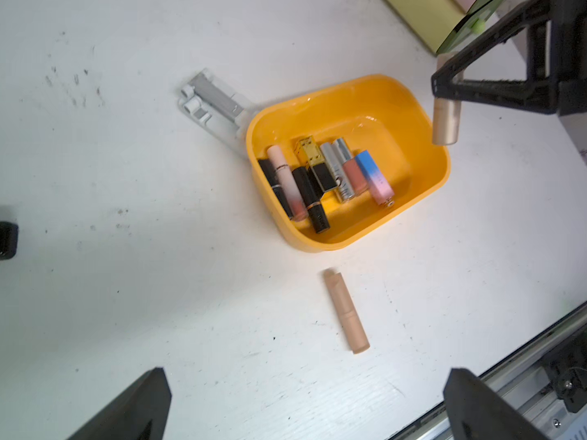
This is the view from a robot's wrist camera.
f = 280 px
1. With 70 centimetres more along my pointing direction, would I still be short of the shallow orange-yellow plastic storage box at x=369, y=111? Yes or no?
No
2. Determine if the shallow orange-yellow plastic storage box is positioned left of the end effector. Yes or no?
No
3. how far up or down should you move the gripper, in its own frame, to line up on the shallow orange-yellow plastic storage box?
Up: 4.7 centimetres
